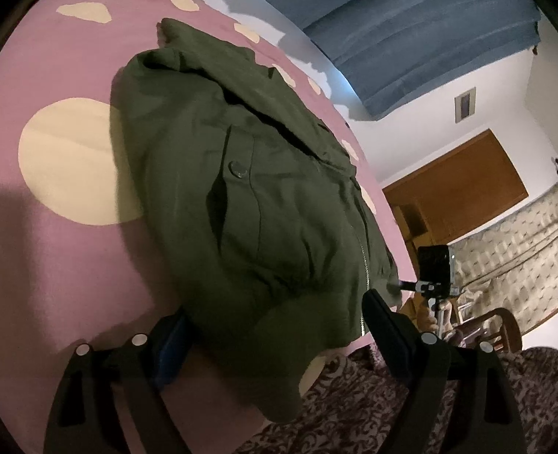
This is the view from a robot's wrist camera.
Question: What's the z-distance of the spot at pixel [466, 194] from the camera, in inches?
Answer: 65.9

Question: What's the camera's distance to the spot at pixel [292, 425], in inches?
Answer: 5.7

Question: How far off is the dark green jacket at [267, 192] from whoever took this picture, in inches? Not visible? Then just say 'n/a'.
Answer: 6.2

